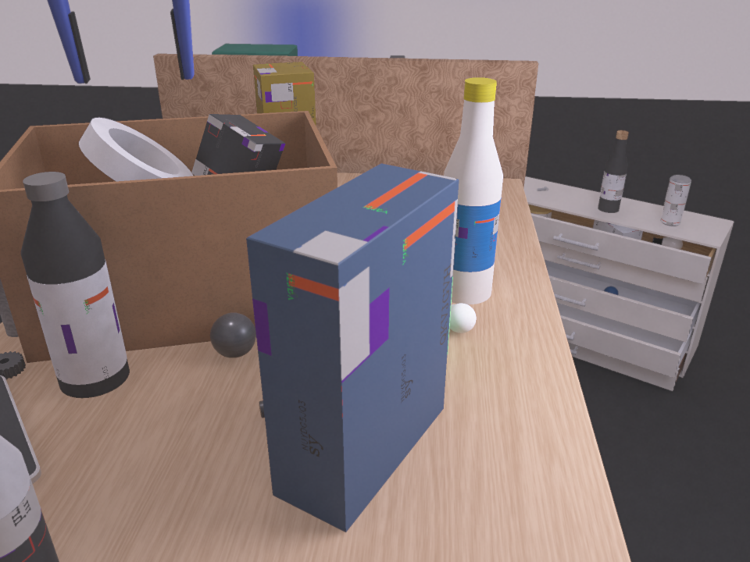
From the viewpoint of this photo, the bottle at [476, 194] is 65.3 cm away.
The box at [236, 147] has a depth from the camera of 62.6 cm.
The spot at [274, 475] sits 46.7 cm from the camera.
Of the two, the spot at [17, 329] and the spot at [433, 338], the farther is the spot at [17, 329].
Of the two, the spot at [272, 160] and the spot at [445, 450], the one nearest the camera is the spot at [445, 450].
